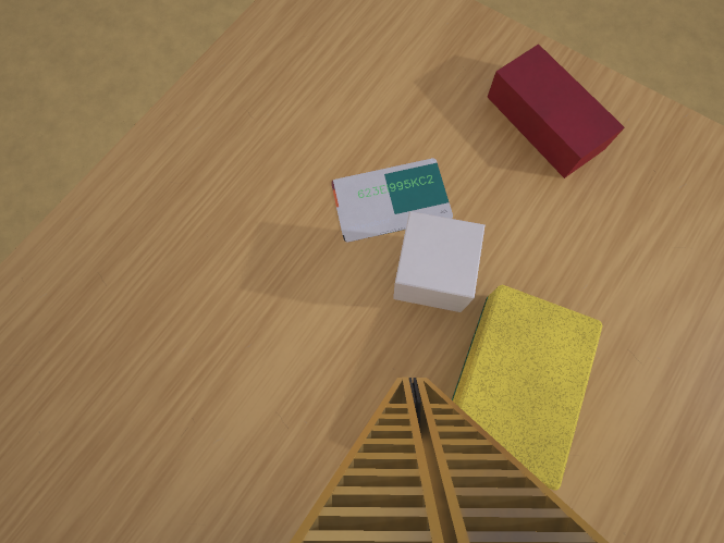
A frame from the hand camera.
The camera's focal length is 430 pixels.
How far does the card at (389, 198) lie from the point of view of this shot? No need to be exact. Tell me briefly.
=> Around 33 cm.
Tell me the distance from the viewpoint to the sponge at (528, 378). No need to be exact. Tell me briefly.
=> 26 cm, roughly.
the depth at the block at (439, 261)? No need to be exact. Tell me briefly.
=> I'd say 27 cm.
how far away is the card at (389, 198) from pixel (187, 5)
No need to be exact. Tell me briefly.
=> Approximately 164 cm.
